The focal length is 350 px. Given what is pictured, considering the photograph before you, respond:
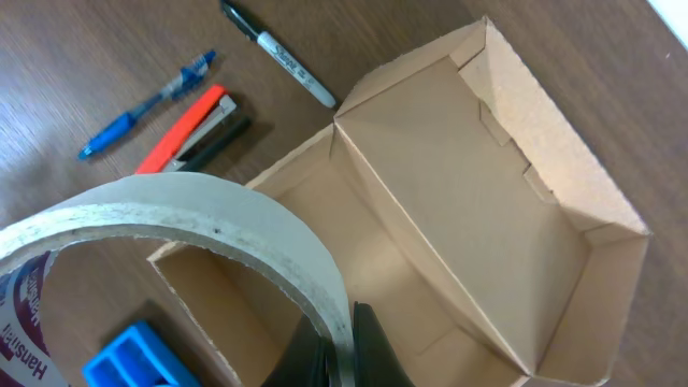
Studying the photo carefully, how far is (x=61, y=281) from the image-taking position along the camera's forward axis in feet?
0.945

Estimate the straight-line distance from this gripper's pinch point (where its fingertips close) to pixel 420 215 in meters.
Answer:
0.126

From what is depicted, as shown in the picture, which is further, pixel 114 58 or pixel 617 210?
pixel 114 58

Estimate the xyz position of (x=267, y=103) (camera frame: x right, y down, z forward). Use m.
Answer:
(-0.065, -0.078, 0.308)

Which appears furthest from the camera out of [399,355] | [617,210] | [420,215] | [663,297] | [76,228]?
[663,297]

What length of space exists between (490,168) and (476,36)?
99mm

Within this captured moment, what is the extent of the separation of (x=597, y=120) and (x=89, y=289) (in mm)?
475

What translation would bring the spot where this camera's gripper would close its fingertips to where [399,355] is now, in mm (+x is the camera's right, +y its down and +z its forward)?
(50, 103, 199)

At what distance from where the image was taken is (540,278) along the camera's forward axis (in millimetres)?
229

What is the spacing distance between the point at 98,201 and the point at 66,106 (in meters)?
0.310

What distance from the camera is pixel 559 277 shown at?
0.236 metres

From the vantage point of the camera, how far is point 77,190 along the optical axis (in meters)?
0.294

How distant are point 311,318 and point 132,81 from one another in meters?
0.312

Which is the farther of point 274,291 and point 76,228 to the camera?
point 274,291

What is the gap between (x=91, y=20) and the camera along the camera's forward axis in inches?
11.99

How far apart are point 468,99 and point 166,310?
0.973ft

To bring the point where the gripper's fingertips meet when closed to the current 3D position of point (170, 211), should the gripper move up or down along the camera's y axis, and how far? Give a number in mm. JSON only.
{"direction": "up", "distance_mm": 31}

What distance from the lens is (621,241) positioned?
0.790 feet

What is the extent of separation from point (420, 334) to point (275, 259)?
10.39 inches

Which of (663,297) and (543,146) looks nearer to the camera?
(543,146)

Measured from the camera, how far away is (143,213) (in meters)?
0.065

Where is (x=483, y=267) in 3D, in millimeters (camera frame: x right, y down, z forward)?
(88, 46, 214)

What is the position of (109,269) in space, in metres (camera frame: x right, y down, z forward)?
(-0.195, 0.065, 0.291)

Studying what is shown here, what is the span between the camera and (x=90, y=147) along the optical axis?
0.287m

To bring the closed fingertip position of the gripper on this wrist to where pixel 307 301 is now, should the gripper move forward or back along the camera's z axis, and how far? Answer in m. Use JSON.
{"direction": "back", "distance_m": 0.020}

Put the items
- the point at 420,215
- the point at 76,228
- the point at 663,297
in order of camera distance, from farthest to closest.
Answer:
the point at 663,297 > the point at 420,215 > the point at 76,228

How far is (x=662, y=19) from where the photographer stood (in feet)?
1.095
